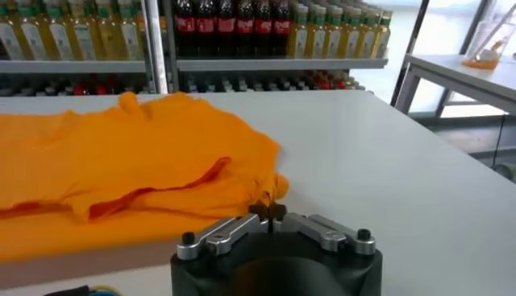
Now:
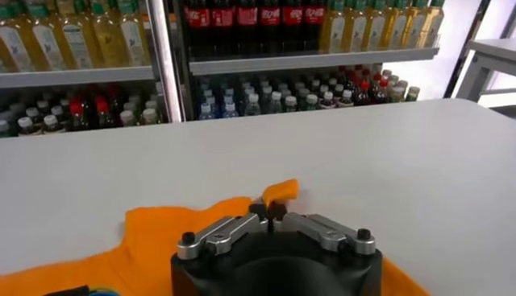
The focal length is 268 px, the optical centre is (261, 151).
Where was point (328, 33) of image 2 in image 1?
[294, 42]
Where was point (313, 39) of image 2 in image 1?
[280, 47]
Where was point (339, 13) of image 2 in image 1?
[303, 26]
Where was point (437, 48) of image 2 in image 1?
[386, 59]
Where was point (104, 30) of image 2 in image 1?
[107, 30]
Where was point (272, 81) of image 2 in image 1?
[249, 81]
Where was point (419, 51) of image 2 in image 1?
[371, 61]
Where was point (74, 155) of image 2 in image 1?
[89, 107]
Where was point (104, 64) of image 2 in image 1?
[105, 58]
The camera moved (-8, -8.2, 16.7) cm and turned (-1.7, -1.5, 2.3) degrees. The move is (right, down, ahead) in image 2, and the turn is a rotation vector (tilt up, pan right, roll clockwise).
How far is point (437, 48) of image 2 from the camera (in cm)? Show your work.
In image 1: (386, 59)
Lens distortion: small
Without the rotation = (386, 59) rotated by (1.7, 1.5, -2.3) degrees = (392, 44)
Shift in x = 392 - 437 = -45 px
Pixels from centre = 392 - 261 = 131 px
Depth = (focal length * move right - pixels from centre * move ahead) / shift = (268 * (-8) - 131 * 16.7) / (-45) = (-2144 - 2187.7) / (-45) = -4331.7 / (-45) = 96.3 cm
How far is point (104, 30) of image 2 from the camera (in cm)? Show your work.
In image 1: (107, 30)
Lens distortion: small
Without the rotation = (107, 30) rotated by (1.7, 1.5, -2.3) degrees = (109, 28)
Shift in x = 109 - 104 = 5 px, too small to triangulate
Estimated depth ≈ 73.2 cm
